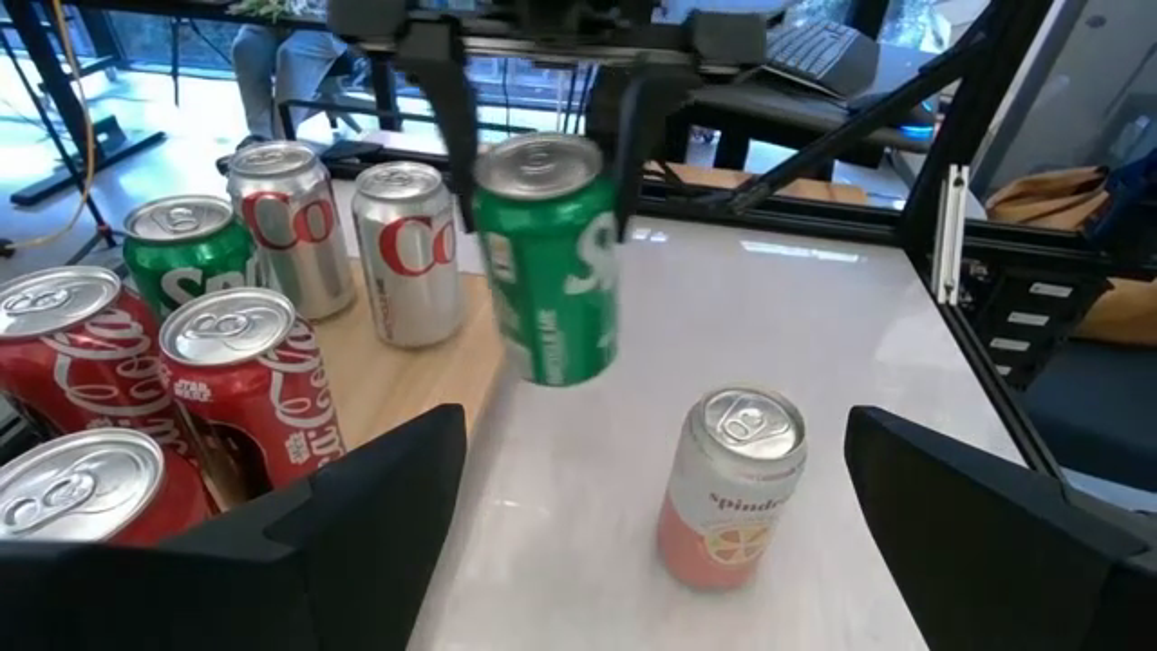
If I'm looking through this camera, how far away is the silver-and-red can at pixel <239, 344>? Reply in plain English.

The distance from the camera to the silver-and-red can at pixel <239, 344> comes out to 24.5 centimetres.

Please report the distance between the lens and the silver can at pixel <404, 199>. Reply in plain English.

The depth of the silver can at pixel <404, 199> is 35.8 centimetres.

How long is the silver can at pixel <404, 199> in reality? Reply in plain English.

The physical length of the silver can at pixel <404, 199> comes to roughly 12.6 centimetres.

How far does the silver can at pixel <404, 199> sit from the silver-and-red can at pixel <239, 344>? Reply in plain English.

The segment joining the silver-and-red can at pixel <239, 344> and the silver can at pixel <404, 199> has a length of 14.7 centimetres.

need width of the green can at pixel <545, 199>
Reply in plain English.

The green can at pixel <545, 199> is roughly 5.7 centimetres across.

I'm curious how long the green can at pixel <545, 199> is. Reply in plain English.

The estimated length of the green can at pixel <545, 199> is 12.4 centimetres.

